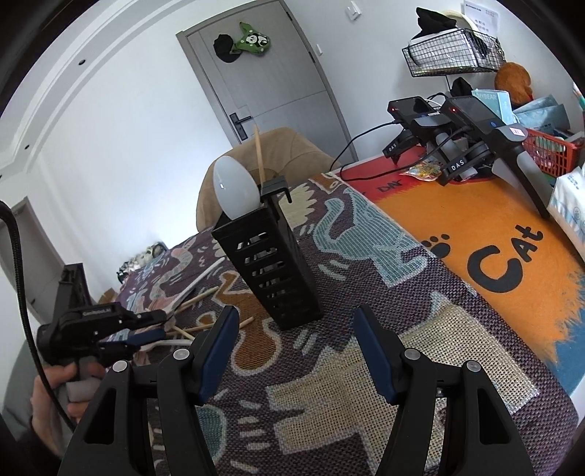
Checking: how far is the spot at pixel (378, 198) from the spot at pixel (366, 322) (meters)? 0.303 meters
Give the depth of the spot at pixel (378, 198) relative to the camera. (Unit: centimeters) 35.3 centimeters
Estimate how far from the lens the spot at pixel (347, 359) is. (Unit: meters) 0.161 meters
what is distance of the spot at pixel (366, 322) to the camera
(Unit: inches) 3.8 inches
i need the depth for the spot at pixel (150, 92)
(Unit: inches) 45.4 inches
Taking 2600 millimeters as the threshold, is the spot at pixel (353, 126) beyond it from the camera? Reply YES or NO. NO
